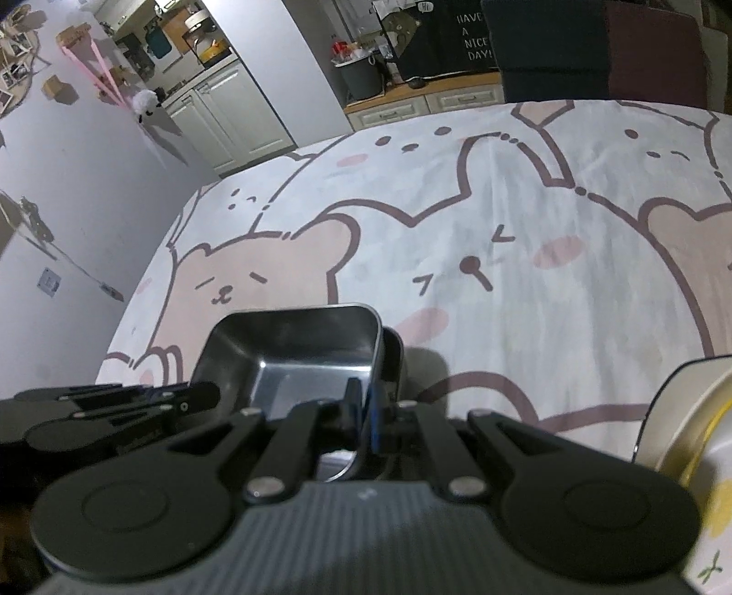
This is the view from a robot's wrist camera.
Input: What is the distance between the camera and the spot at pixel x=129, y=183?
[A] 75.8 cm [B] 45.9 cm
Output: A
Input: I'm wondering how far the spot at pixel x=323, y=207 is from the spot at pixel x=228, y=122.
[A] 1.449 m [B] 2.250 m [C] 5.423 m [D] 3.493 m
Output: B
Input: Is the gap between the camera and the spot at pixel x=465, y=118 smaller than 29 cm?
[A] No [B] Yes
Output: A
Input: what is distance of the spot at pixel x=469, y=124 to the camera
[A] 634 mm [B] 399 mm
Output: B
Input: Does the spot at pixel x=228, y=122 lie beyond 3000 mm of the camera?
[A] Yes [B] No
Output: B
